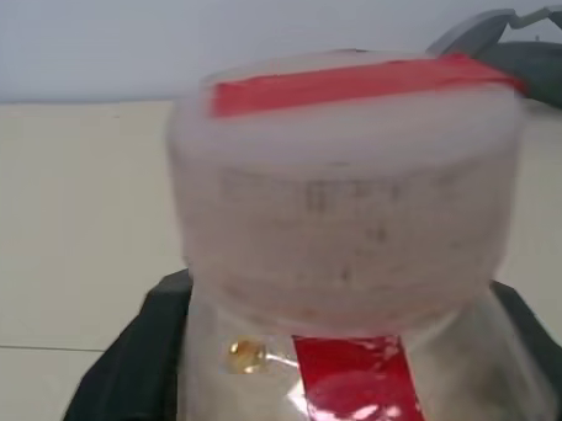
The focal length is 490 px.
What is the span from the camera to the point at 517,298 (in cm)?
7.7

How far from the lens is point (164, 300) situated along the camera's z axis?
0.245ft

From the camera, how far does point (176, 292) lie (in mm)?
76

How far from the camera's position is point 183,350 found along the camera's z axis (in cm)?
6.8

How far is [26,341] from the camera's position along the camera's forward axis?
256mm

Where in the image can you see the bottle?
[351,347]

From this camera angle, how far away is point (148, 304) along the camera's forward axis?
0.075 m

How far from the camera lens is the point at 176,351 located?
67 millimetres
